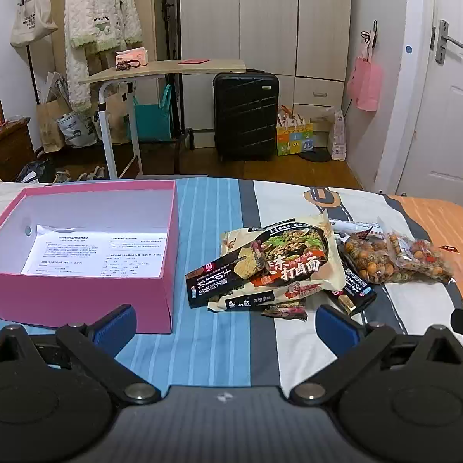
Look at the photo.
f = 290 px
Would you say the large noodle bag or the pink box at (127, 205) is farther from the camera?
The pink box.
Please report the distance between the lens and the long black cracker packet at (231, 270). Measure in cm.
Approx. 35.1 cm.
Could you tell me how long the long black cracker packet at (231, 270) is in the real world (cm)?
Approx. 10.6 cm.
